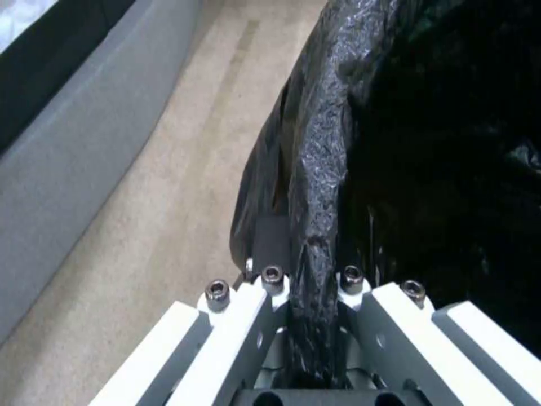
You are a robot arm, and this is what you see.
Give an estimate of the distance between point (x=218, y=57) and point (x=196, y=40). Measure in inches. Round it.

About 5 inches, straight-line.

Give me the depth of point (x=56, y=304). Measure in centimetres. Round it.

Its depth is about 47 centimetres.

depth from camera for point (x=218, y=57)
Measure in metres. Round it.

It's 0.85 metres away.

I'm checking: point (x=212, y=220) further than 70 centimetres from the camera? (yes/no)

No.

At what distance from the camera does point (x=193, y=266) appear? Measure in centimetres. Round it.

It's 50 centimetres away.

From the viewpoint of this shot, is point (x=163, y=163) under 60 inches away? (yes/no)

Yes.

